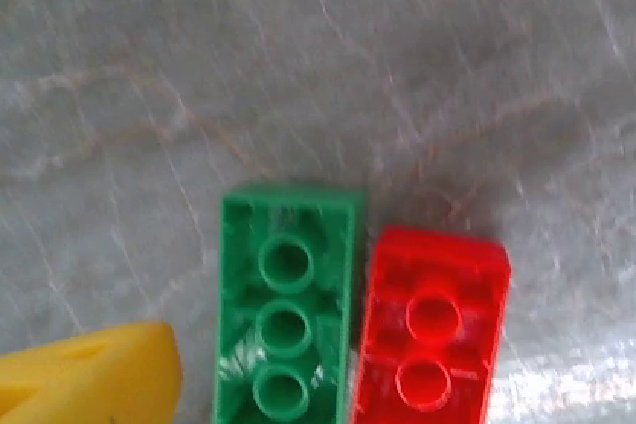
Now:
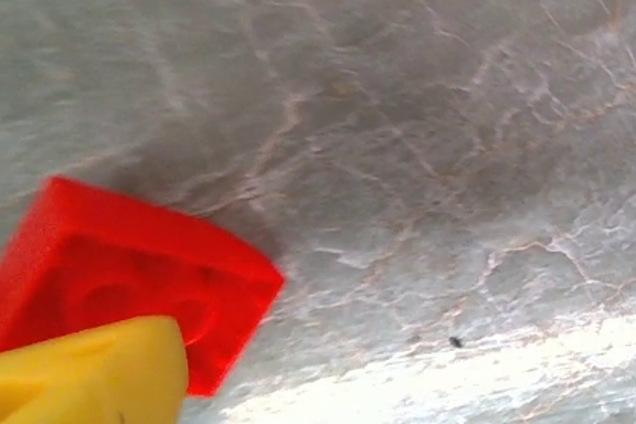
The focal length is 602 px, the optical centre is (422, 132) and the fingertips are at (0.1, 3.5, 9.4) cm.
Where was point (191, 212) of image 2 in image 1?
[622, 147]
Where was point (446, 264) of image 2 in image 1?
out of view
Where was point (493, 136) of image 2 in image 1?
out of view
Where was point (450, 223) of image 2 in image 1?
out of view
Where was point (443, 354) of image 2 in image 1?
out of view
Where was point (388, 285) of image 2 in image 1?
out of view
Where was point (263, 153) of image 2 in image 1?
out of view
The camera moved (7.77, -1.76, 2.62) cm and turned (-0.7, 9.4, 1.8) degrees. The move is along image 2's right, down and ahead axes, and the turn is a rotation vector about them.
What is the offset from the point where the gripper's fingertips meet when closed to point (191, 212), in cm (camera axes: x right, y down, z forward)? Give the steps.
In image 1: (622, 147)
Lens distortion: small
Without the rotation = (622, 147) rotated by (0.7, -9.4, -1.8) degrees = (517, 135)
Parallax in x = 517 - 191 = 326 px
Pixels from centre = 517 - 422 = 95 px
Depth = (focal length * move right - pixels from centre * move ahead) / parallax = (602 * 7.77 - 95 * 2.62) / 326 = (4677.54 - 248.9) / 326 = 4428.64 / 326 = 13.6 cm
Right of the camera = (x - centre x) * depth / focal length = (191 - 422) * 13.6 / 602 = -5.2 cm
Down from the camera = (y - centre y) * depth / focal length = (212 - 132) * 13.6 / 602 = 1.8 cm
From the fingertips = (right, down, depth) - fingertips = (-5.2, 1.8, 13.6) - (0.1, 3.5, 9.4) = (-5.3, -1.7, 4.2) cm
Between the fingers? no
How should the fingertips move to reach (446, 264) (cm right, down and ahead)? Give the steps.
In image 1: out of view, so can't triangulate
Estimated depth: about 14.2 cm
Right of the camera = (x - centre x) * depth / focal length = (446 - 422) * 14.2 / 602 = 0.6 cm
Down from the camera = (y - centre y) * depth / focal length = (264 - 132) * 14.2 / 602 = 3.1 cm
From the fingertips = (right, down, depth) - fingertips = (0.6, 3.1, 14.2) - (0.1, 3.5, 9.4) = (0.5, -0.4, 4.8) cm
Between the fingers? no
